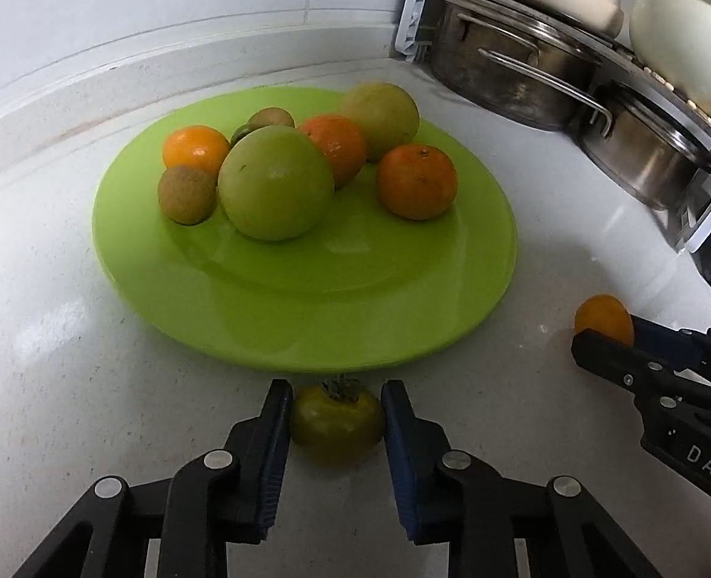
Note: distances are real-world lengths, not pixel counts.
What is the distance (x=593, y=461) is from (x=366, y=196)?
0.585 ft

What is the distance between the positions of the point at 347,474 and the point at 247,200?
10.8cm

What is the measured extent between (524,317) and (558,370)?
0.032 meters

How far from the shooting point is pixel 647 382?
0.109 m

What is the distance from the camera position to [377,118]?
0.191m

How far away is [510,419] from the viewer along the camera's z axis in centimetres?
13.9

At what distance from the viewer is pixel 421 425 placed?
95 millimetres

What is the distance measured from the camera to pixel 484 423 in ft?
0.447

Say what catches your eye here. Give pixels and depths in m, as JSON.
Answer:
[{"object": "green plate", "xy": [317, 309], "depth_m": 0.141}, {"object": "dried stalk", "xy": [343, 390], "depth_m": 0.109}]

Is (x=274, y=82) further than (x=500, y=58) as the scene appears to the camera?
Yes

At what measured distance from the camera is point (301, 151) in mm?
144

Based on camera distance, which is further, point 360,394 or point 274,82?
point 274,82

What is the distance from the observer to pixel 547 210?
244mm

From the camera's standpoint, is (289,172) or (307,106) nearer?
(289,172)

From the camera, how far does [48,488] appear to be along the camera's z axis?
8.5 centimetres

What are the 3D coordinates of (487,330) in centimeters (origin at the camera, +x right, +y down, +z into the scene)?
(6.2, 1.9, 16.6)

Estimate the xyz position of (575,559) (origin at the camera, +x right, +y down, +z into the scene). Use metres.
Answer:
(0.040, 0.048, 0.044)

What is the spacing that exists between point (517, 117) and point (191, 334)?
37.8 cm
